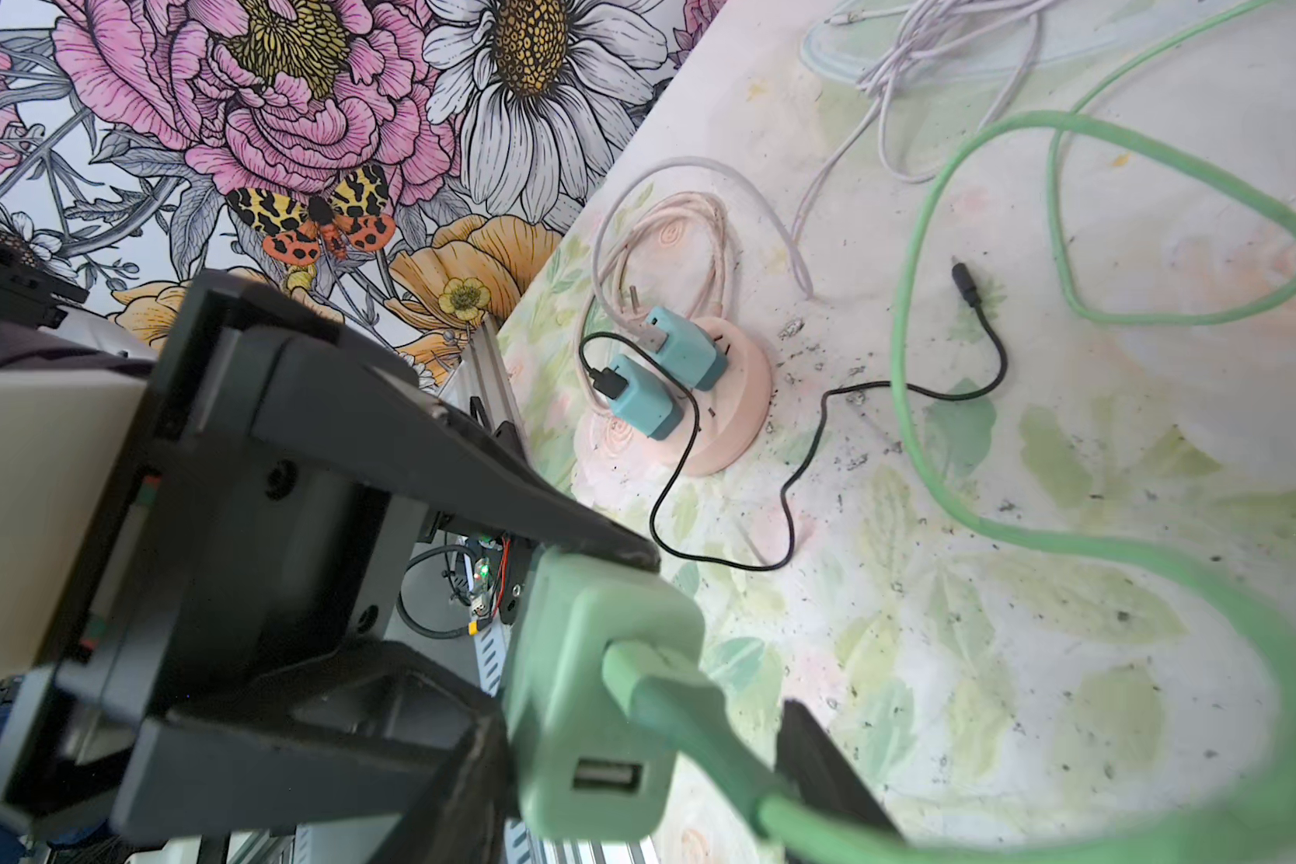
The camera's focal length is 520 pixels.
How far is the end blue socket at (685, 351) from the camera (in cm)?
32.2
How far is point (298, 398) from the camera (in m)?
0.099
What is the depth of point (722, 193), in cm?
44.4
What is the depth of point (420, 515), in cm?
15.6
